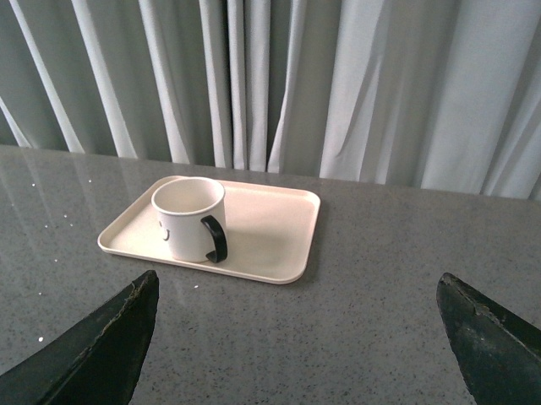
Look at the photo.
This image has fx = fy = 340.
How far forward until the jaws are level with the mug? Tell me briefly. Approximately 0.351 metres.
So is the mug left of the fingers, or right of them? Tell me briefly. Left.
